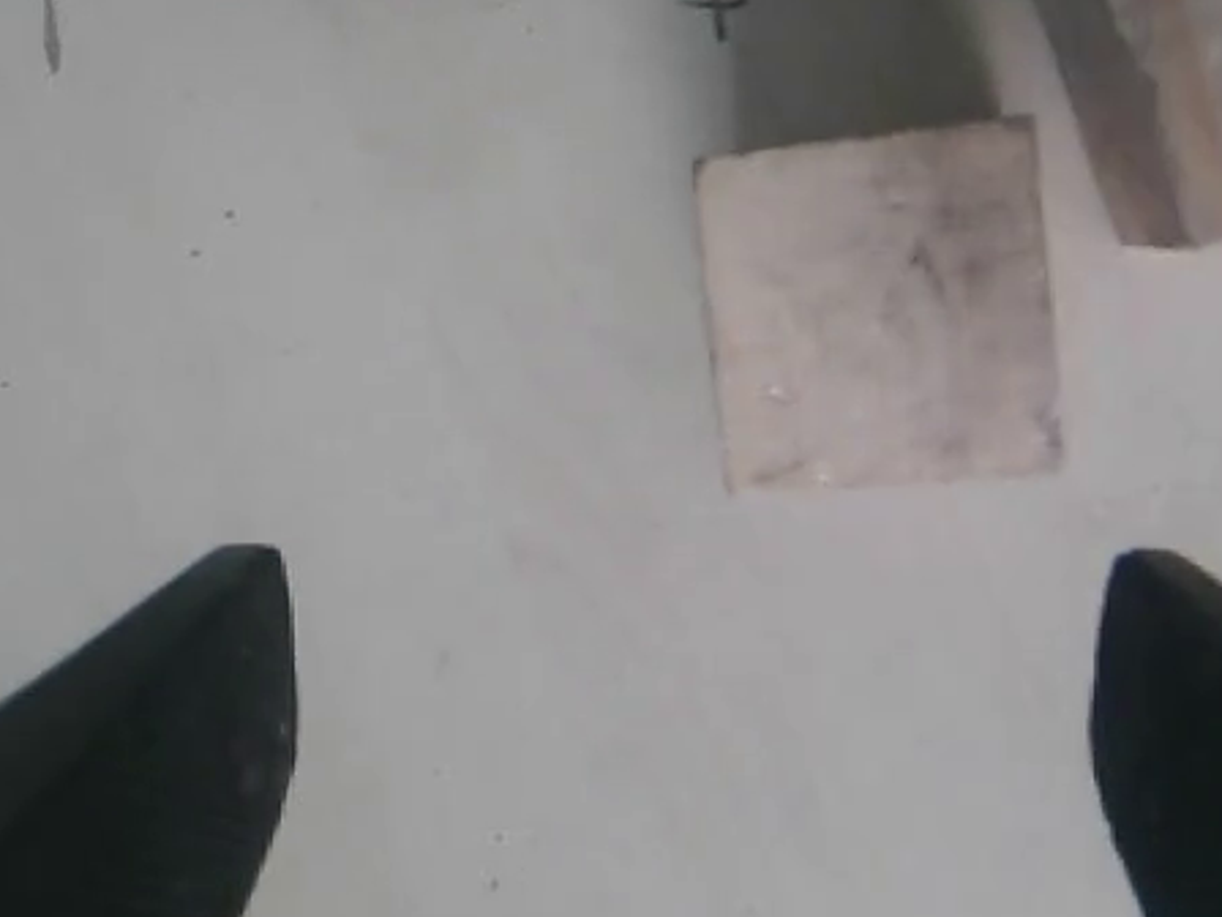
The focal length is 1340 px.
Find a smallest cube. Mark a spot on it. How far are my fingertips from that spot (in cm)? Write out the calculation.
Where the fingertips would meet: pixel (686, 628), depth ≈ 12.0 cm
Smallest cube: pixel (879, 298), depth ≈ 15.1 cm
Ahead = object depth − fingertip depth = 15.1 − 12.0 = 3.1 cm
Right of the fingertips ≈ 2.2 cm
Down from the fingertips ≈ -2.9 cm
Total distance = √(ahead² + right² + down²) = √(3.1² + 2.2² + (-2.9)²) = 4.8 cm
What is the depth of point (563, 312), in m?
0.199
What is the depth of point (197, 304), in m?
0.209
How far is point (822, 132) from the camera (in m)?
0.192
